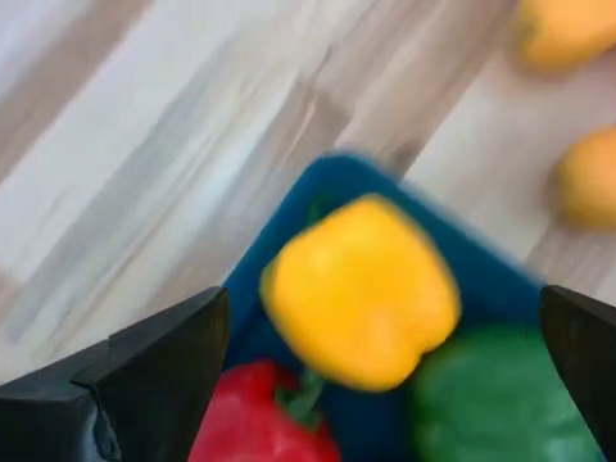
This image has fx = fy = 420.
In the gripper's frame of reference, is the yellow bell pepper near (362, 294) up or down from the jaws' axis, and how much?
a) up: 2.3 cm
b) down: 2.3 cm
b) down: 2.3 cm
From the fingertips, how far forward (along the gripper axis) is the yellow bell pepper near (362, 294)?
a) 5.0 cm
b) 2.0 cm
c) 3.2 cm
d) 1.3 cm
a) 5.0 cm
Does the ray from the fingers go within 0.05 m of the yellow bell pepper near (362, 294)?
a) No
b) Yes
b) Yes
